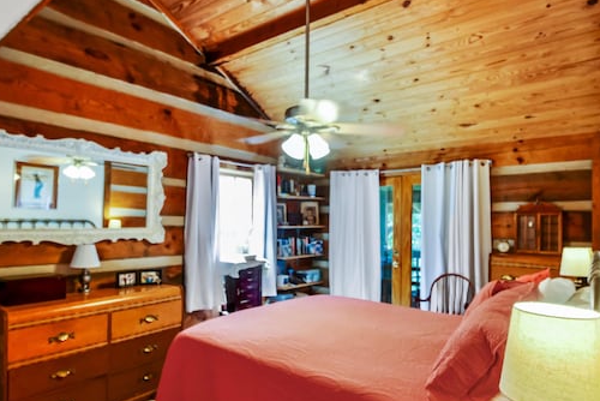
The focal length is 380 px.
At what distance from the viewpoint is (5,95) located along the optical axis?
2.89 meters

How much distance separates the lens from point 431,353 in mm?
1961

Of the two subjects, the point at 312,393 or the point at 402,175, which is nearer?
the point at 312,393

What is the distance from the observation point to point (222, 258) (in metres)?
4.25

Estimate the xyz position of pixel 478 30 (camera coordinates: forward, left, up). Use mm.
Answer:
(2998, -1401, 1330)

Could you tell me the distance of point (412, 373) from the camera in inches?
67.7

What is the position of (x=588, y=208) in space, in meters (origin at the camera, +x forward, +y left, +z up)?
(3.51, -2.73, -0.08)

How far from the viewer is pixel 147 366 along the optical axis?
3.16 m

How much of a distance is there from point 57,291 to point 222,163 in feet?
6.57

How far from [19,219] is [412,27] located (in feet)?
11.0

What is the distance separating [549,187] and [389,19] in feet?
7.52

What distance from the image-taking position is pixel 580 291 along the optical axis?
186 centimetres

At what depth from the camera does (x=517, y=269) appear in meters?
3.57

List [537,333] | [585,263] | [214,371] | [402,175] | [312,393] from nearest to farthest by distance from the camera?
[537,333] < [312,393] < [214,371] < [585,263] < [402,175]

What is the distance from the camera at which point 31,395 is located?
2545 mm

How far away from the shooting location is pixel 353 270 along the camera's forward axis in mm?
5015

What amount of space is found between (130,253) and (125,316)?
697mm

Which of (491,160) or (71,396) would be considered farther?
(491,160)

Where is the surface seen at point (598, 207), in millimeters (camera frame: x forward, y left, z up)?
(3361, -2698, -61)

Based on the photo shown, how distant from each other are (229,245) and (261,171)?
0.94 metres

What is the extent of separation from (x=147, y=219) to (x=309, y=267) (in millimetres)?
2546

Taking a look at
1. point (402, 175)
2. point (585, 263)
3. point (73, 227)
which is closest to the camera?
point (585, 263)
